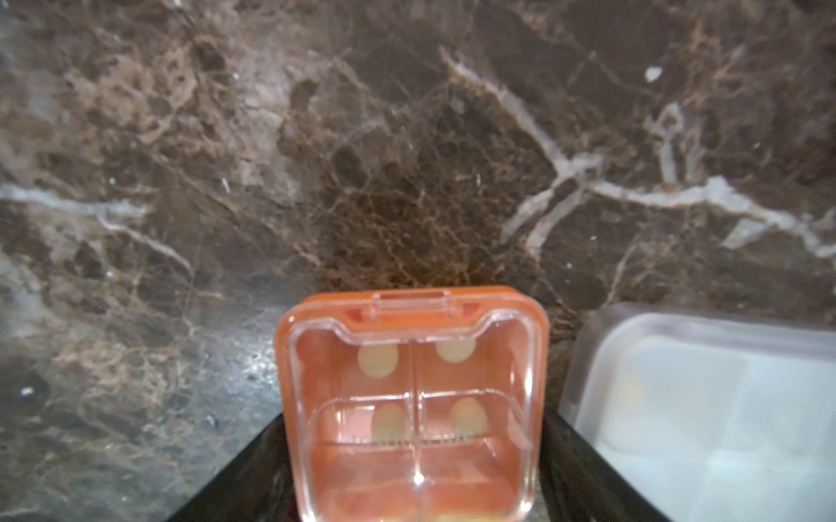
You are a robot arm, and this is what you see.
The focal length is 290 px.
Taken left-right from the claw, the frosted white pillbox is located 8 centimeters right.
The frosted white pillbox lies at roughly 8 centimeters from the camera.
